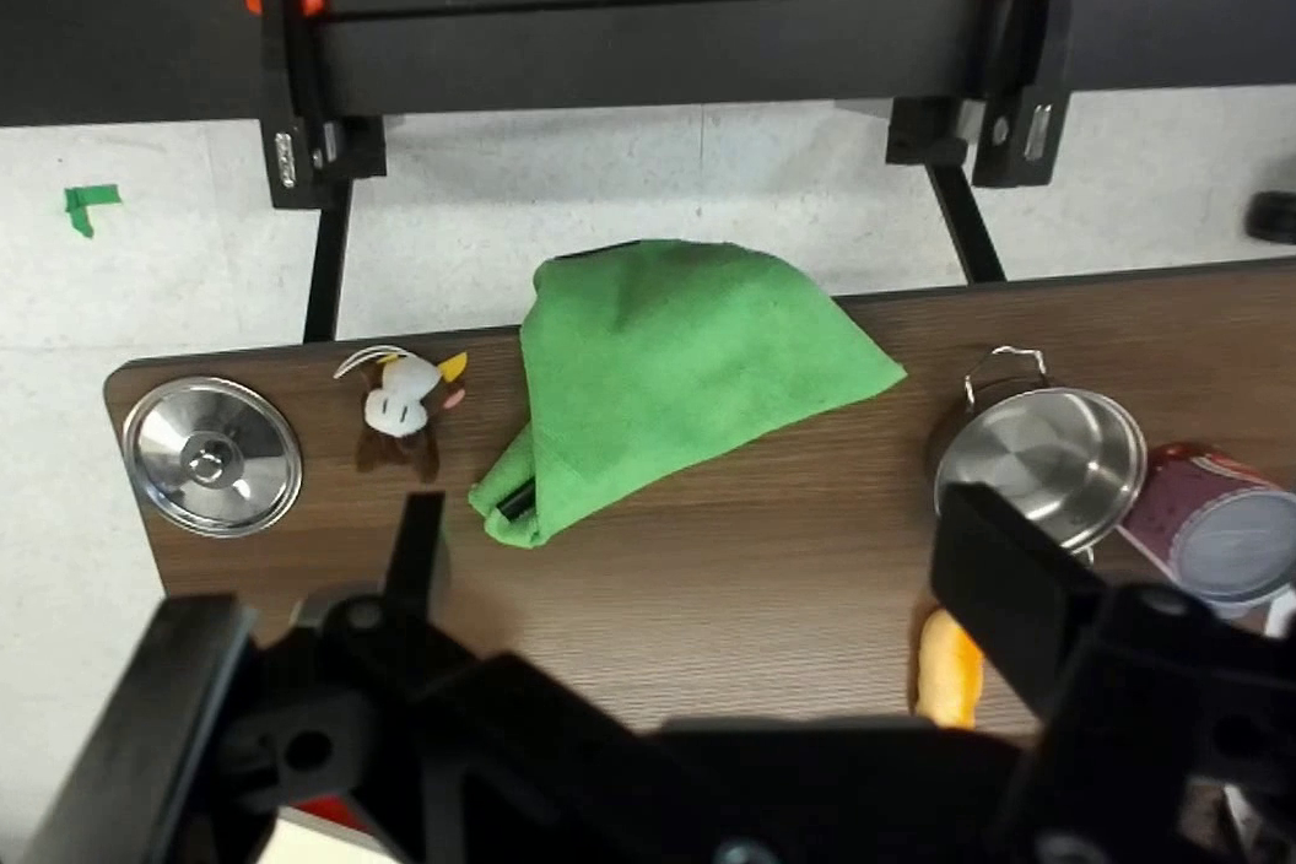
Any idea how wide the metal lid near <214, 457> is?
0.098 metres

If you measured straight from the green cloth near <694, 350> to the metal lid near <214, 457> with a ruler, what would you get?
0.269 metres

